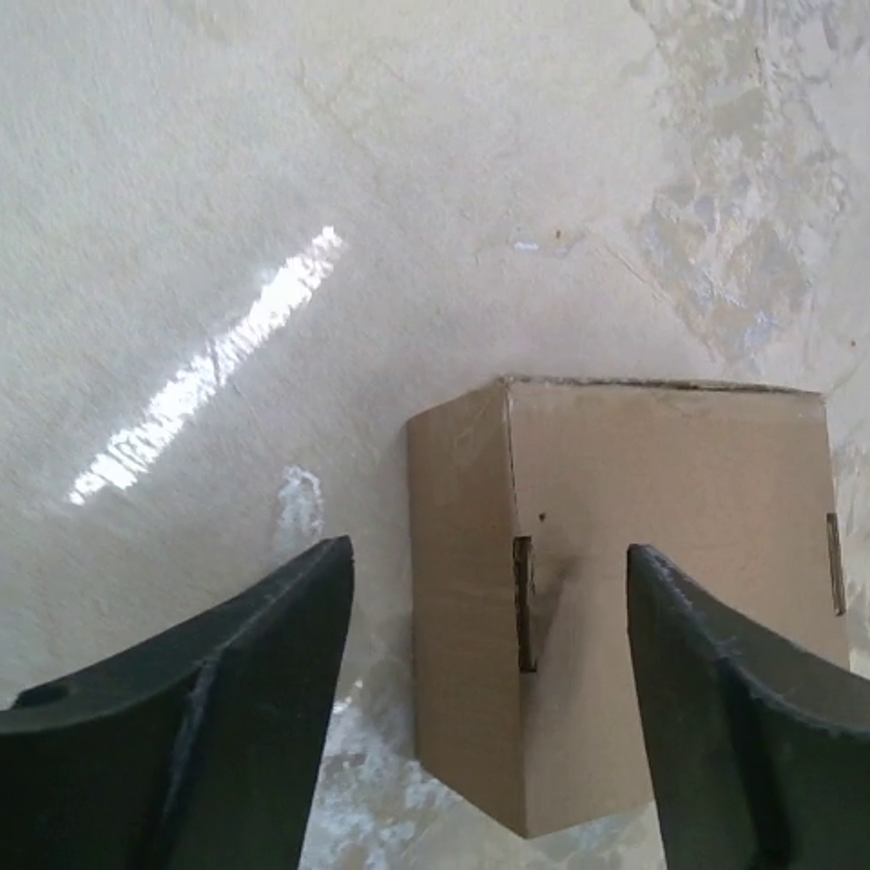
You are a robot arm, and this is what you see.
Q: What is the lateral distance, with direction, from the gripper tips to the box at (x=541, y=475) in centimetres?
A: 1.2 cm right
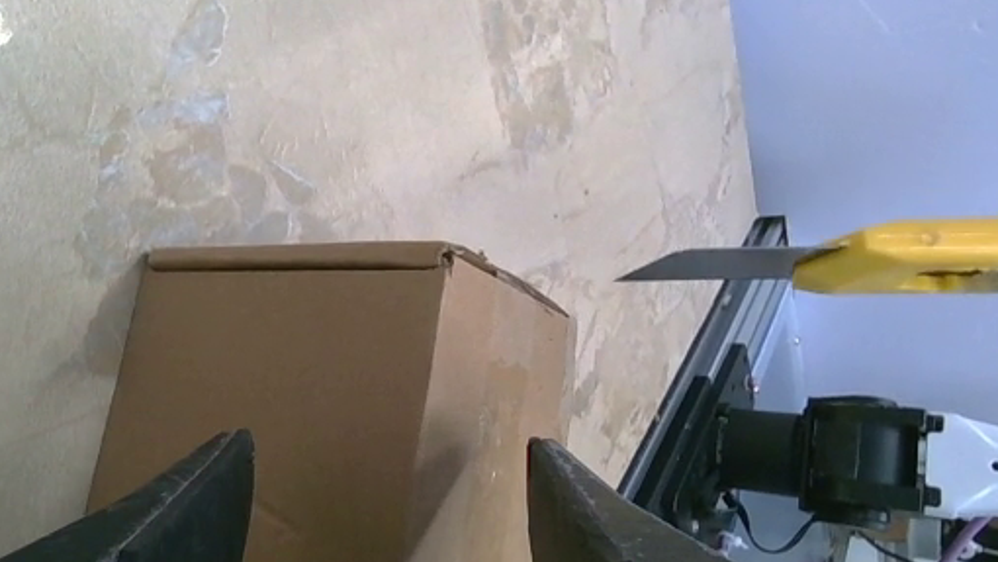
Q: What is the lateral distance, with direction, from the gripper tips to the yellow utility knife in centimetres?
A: 9.1 cm right
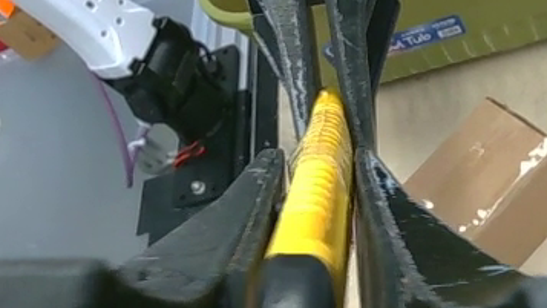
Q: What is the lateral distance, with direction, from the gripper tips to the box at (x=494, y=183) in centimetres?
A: 10.8 cm right
